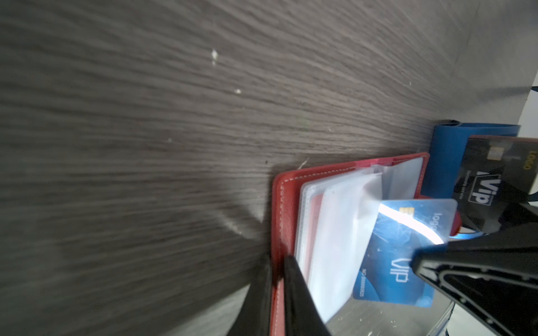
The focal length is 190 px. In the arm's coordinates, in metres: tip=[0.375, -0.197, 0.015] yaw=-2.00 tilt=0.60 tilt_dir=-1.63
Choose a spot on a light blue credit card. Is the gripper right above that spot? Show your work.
Light blue credit card: pixel (398, 262)
Going straight down, the gripper lands at: (271, 271)
Gap right in the image ~ 0.080 m
Gap up in the image ~ -0.015 m, after correcting for the viewing angle (in raw pixels, the point is above the landing spot)
Image right, in the arm's axes = (cos(yaw), sin(yaw)) = (cos(-2.00), sin(-2.00)) = (-0.416, -0.909)
Image up, in the arm's axes = (-sin(yaw), cos(yaw)) = (0.909, -0.416)
Move = gap right * image right + gap up * image up = 0.080 * (-0.416, -0.909) + (-0.015) * (0.909, -0.416) = (-0.047, -0.066) m
Goal = tip + move = (0.375, -0.197) + (-0.047, -0.066) = (0.328, -0.263) m
Length of the move = sqrt((-0.047)**2 + (-0.066)**2) = 0.081 m
Lined up (within 0.02 m)? 0.081 >= 0.02, so no
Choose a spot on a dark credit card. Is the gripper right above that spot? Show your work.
Dark credit card: pixel (494, 171)
Going straight down, the gripper lands at: (271, 271)
Gap right in the image ~ 0.209 m
Gap up in the image ~ 0.023 m
Image right, in the arm's axes = (cos(yaw), sin(yaw)) = (cos(-2.00), sin(-2.00)) = (-0.416, -0.909)
Image up, in the arm's axes = (-sin(yaw), cos(yaw)) = (0.909, -0.416)
Move = gap right * image right + gap up * image up = 0.209 * (-0.416, -0.909) + 0.023 * (0.909, -0.416) = (-0.066, -0.200) m
Goal = tip + move = (0.375, -0.197) + (-0.066, -0.200) = (0.309, -0.397) m
Length of the move = sqrt((-0.066)**2 + (-0.200)**2) = 0.211 m
Lined up (within 0.02 m)? 0.211 >= 0.02, so no
